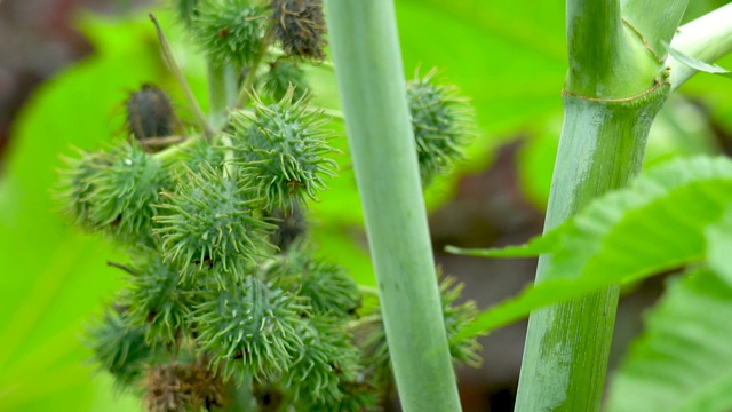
From the spiny green seed pod at 283,151 to the leaf stem at 181,79 it is four centimetres.
The estimated depth of the surface at 198,5 from the camera is thirty-four centimetres.
From where the picture was taken, the leaf stem at 181,79 is about thirty-three centimetres away.
From the viewpoint of this photo, the spiny green seed pod at 283,151 is thirty centimetres away.
The small green stalk at 221,93 lies at a distance from the dried brown seed pod at 151,116 of about two centimetres.
The z-distance from the camera to the small green stalk at 221,93 is thirty-three centimetres.
The dried brown seed pod at 151,116 is at a depth of thirty-four centimetres.
Of the surface at 206,296 and the surface at 717,187, the one farther from the camera is the surface at 206,296.
